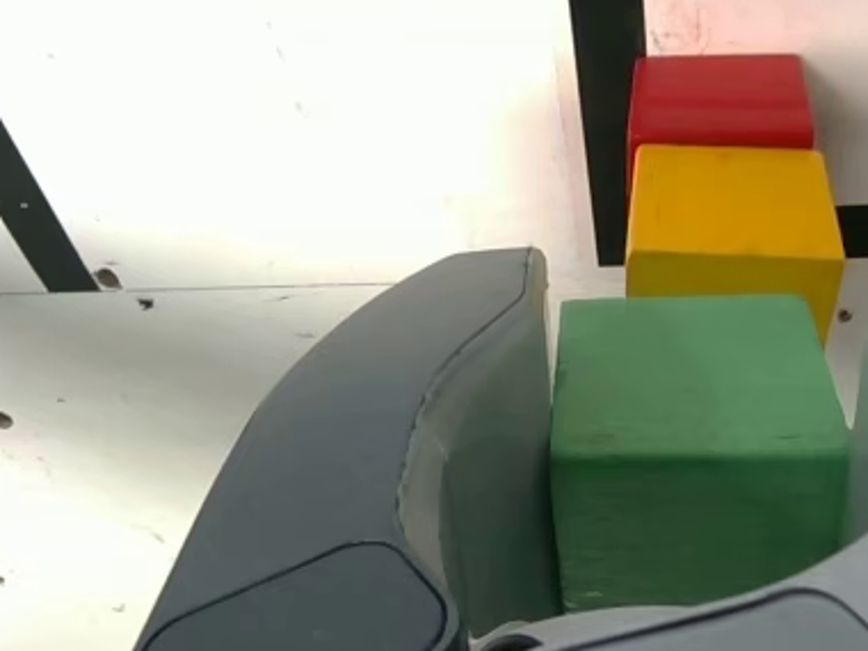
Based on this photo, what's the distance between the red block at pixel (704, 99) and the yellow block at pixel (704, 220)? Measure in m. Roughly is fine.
It comes to 0.05 m.
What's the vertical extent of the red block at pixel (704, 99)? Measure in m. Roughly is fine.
Its top is 0.04 m up.
